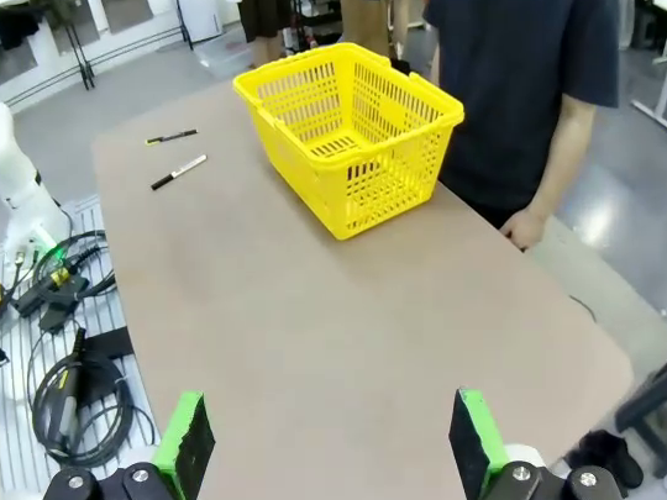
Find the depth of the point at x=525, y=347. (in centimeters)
56.1 centimeters
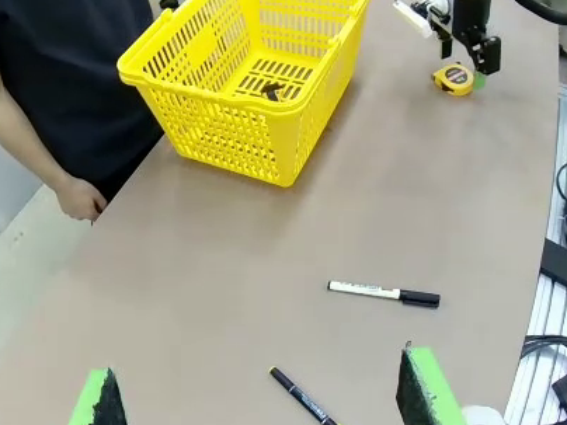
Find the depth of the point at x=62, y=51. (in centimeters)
72.0 centimeters
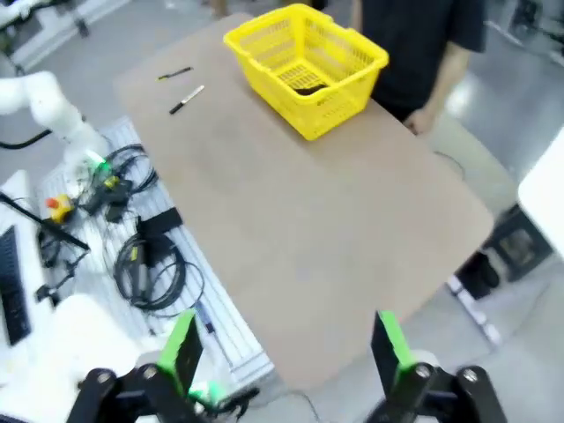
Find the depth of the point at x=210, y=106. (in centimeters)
87.4 centimeters
